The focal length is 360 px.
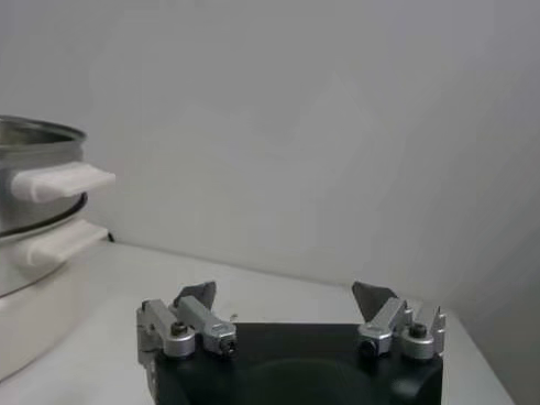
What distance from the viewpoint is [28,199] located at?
28.3 cm

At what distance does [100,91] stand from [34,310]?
40.3 centimetres

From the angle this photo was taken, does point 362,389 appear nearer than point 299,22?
Yes

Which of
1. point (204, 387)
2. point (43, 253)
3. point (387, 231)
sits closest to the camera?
point (204, 387)

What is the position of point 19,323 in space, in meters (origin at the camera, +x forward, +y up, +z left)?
(0.320, -0.108, 0.225)

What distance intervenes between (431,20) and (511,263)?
38.1 centimetres

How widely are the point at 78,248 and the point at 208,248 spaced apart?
0.320 m

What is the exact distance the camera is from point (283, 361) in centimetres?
13.9

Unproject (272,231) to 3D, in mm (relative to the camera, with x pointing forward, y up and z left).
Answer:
(609, -49, -4)

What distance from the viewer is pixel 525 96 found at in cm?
49.5

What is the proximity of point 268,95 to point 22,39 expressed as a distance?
43.6cm

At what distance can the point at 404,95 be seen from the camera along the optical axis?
0.523 m

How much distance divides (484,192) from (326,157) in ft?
0.788

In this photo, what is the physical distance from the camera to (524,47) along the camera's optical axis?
1.584ft

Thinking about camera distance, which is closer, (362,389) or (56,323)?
(362,389)

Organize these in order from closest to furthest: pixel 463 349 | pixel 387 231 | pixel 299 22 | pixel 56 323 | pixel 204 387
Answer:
pixel 204 387, pixel 56 323, pixel 463 349, pixel 299 22, pixel 387 231

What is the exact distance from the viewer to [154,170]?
62.2 centimetres

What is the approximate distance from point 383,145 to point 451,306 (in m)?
0.288

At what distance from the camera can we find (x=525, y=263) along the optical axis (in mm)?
548

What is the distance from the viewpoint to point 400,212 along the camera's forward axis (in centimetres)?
56.3

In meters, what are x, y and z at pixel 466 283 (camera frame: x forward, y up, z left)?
(0.572, -0.129, -0.315)

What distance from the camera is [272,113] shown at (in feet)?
1.851

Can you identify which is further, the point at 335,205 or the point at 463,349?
the point at 335,205
